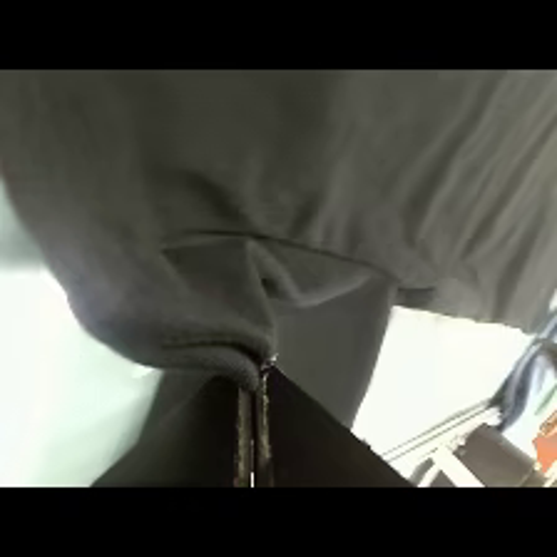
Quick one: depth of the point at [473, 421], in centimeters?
66.5
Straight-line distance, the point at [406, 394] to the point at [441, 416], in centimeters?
15.2
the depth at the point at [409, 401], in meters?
0.468
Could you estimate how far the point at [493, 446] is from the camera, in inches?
25.7
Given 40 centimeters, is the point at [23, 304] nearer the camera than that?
Yes
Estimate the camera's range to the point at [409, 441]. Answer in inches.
21.2
